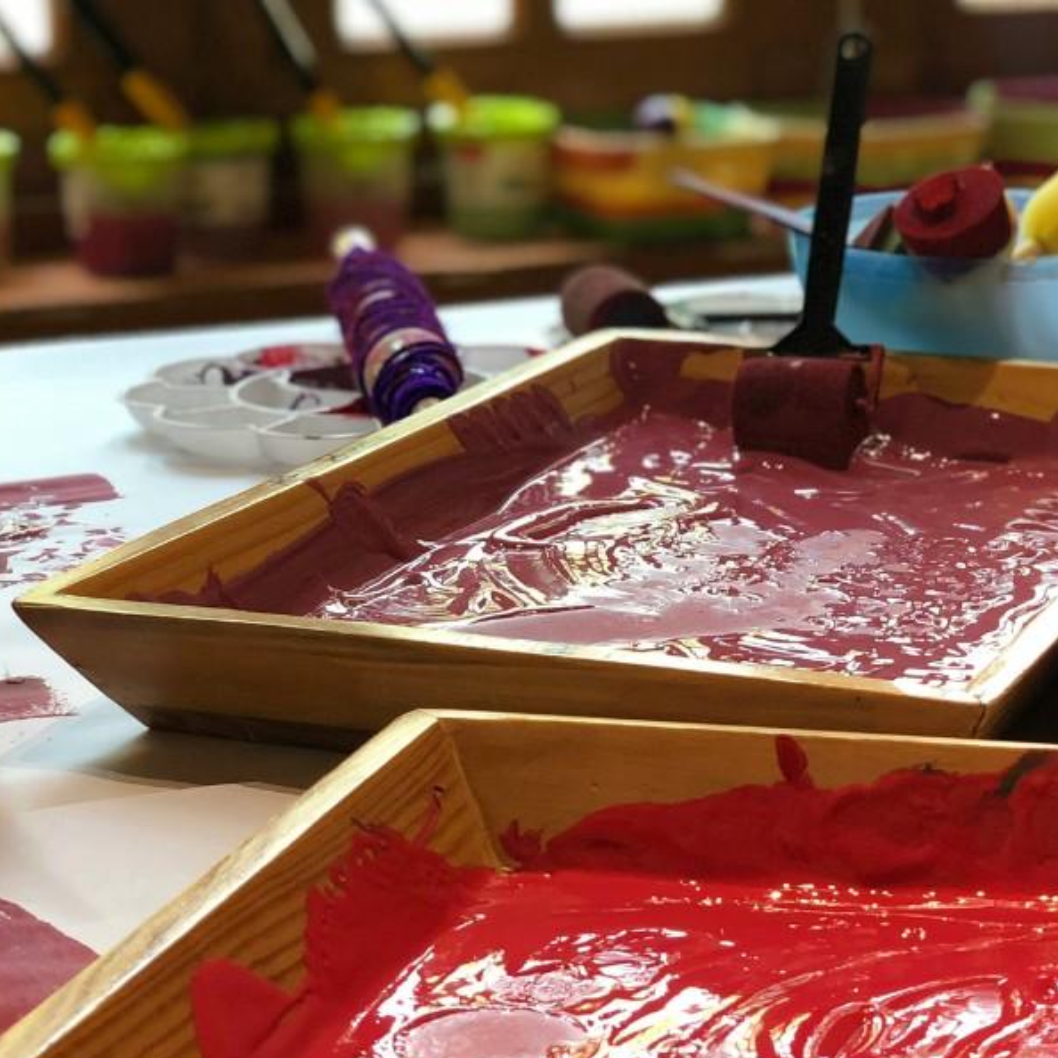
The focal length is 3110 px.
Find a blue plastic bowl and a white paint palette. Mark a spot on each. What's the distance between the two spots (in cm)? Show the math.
Blue plastic bowl: at (1000, 298), depth: about 126.3 cm
White paint palette: at (273, 403), depth: about 132.1 cm
Gap across the image: about 30.9 cm
Depth gap = 132.1 - 126.3 = 5.8 cm
Distance = sqrt(gap across the image^2 + depth gap^2) = sqrt(30.9^2 + 5.8^2) = 31.4 cm
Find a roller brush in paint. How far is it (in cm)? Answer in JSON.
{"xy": [813, 349], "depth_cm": 123.6}
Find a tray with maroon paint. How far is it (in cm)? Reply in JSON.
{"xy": [659, 554], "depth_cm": 110.0}
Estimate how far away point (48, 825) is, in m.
0.960
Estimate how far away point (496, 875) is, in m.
0.917
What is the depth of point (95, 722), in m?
1.023
